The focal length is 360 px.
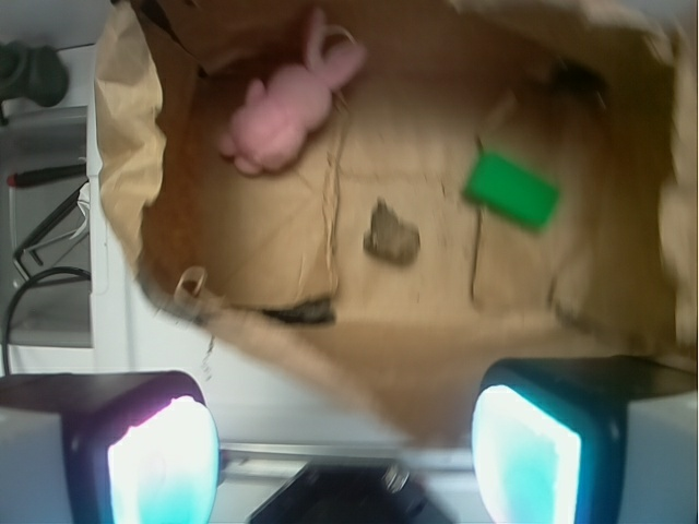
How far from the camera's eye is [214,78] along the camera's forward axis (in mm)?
260

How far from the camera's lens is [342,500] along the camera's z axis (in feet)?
0.795

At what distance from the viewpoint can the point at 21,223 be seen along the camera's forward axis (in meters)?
0.272

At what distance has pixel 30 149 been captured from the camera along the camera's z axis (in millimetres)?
274

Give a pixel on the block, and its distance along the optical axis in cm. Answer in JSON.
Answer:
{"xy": [510, 190], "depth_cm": 25.9}

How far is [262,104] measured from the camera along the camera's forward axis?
22.8 cm

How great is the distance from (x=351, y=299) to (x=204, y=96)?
0.186 m

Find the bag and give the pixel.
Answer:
(125, 141)

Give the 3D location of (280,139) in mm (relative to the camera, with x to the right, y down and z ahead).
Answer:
(-33, -83, 232)

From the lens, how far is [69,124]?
0.274 m

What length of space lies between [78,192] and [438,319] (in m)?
0.294

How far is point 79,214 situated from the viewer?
27.0 cm

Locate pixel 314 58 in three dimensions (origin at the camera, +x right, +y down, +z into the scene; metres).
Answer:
(-0.011, -0.127, 0.215)

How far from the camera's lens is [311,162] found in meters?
0.270

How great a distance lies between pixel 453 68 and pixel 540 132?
82 mm

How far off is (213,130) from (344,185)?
0.107 meters
